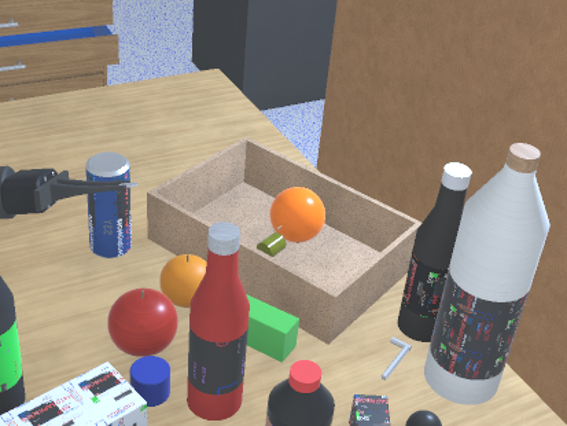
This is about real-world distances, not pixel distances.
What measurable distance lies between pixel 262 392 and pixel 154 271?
0.799 ft

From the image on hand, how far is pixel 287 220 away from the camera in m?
1.171

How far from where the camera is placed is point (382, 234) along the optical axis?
1.197 metres

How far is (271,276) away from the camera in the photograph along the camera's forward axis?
107.5cm

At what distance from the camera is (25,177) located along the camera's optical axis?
0.955 meters

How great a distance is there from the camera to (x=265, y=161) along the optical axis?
1277mm

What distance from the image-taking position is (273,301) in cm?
109.2

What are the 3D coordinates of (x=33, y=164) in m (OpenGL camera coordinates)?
(-0.367, 0.072, -1.321)

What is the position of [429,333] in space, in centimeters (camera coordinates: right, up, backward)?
(17.6, -14.5, -107.2)

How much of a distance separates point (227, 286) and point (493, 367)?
0.321 m

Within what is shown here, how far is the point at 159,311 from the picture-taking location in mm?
989

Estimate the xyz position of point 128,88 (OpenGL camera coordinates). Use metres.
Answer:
(-0.265, 0.213, -1.532)

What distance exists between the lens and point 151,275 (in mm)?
1139

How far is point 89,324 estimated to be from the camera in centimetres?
105.7
